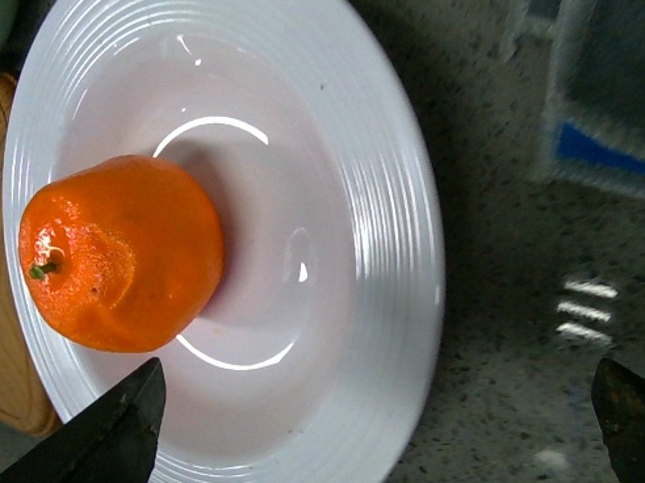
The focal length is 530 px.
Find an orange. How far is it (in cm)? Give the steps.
Location: (121, 255)
Edge pixels: (30, 296), (219, 220)
Size in pixels = √((219 − 30)² + (296 − 220)²) = 204 px
Actual size ≈ 7.1 cm
Distance from the camera = focal length × actual size / size in pixels = 530 × 7.1 / 204 = 18.4 cm
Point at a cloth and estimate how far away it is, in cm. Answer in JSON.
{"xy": [641, 63], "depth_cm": 11.9}
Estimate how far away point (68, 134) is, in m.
0.223
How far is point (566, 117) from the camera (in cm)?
12.6
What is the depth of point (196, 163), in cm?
21.3
